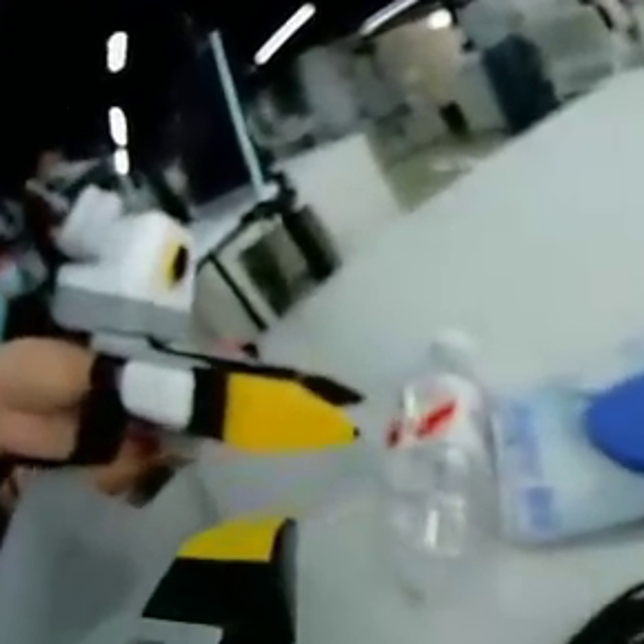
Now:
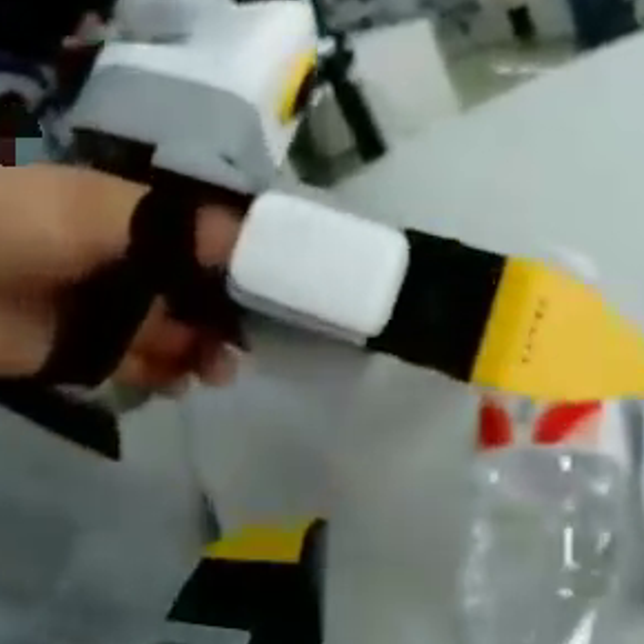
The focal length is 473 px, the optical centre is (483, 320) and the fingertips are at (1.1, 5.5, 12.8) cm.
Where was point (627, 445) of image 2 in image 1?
[478, 438]
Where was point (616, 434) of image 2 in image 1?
[470, 432]
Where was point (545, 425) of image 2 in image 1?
[421, 429]
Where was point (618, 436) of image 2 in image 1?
[472, 434]
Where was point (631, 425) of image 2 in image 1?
[483, 426]
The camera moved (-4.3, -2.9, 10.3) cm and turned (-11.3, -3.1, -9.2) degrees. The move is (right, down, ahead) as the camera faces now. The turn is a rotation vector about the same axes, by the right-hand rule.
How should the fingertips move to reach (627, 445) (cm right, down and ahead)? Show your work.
Match in image 1: (478, 438)
Lens distortion: small
With the camera's turn undone = (478, 438) rotated by (11.3, 3.1, 9.2) degrees = (492, 343)
Disparity in x = 492 - 627 = -135 px
Pixels from centre = 492 - 483 = 9 px
Depth = (focal length * move right - pixels from centre * move ahead) / disparity = (473 * (-4.3) - 9 * 10.3) / (-135) = (-2033.9 - 92.7) / (-135) = -2126.6 / (-135) = 15.8 cm
Right of the camera ~ 5.0 cm
Down from the camera ~ 4.4 cm
From the fingertips = (right, down, depth) - fingertips = (5.0, 4.4, 15.8) - (1.1, 5.5, 12.8) = (3.9, -1.1, 3.0) cm
Would the fingertips close on that exact spot? no
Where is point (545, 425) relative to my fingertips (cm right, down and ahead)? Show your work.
Match in image 1: (421, 429)
Lens distortion: small
With the camera's turn undone = (421, 429) rotated by (11.3, 3.1, 9.2) degrees = (439, 325)
Disparity in x = 439 - 545 = -106 px
Pixels from centre = 439 - 483 = -44 px
Depth = (focal length * move right - pixels from centre * move ahead) / disparity = (473 * (-4.3) - (-44) * 10.3) / (-106) = (-2033.9 - (-453.2)) / (-106) = -1580.7 / (-106) = 14.9 cm
Right of the camera = (x - centre x) * depth / focal length = (545 - 483) * 14.9 / 473 = 2.0 cm
Down from the camera = (y - centre y) * depth / focal length = (425 - 320) * 14.9 / 473 = 3.3 cm
From the fingertips = (right, down, depth) - fingertips = (2.0, 3.3, 14.9) - (1.1, 5.5, 12.8) = (0.9, -2.2, 2.1) cm
Would the fingertips close on that exact spot? no
